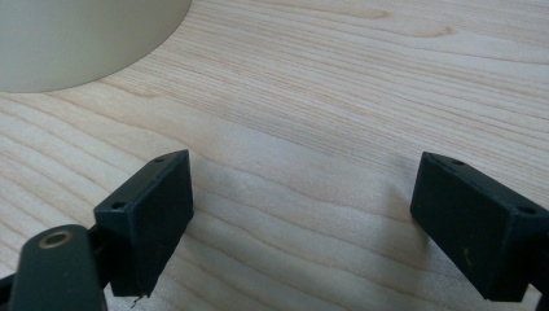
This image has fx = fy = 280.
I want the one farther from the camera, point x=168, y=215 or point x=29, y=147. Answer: Point x=29, y=147.
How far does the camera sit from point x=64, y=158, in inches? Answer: 4.4 in.
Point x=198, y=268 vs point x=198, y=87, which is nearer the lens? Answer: Point x=198, y=268.
